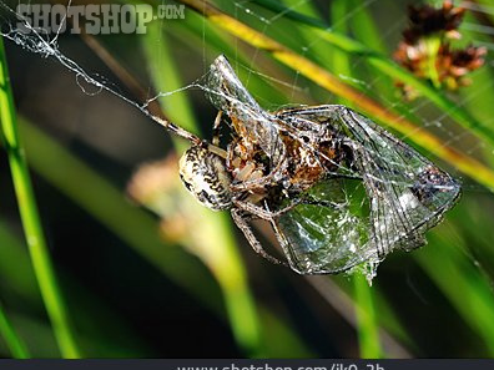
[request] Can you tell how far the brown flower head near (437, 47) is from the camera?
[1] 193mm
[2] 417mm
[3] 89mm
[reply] 1
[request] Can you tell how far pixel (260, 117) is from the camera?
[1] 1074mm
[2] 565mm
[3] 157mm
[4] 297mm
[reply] 3
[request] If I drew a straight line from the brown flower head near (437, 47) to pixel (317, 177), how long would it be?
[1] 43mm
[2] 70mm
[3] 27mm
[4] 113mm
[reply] 1
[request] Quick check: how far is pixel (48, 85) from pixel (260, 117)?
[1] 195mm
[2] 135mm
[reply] 2
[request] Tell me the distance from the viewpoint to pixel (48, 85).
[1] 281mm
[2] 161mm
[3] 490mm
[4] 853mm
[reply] 1
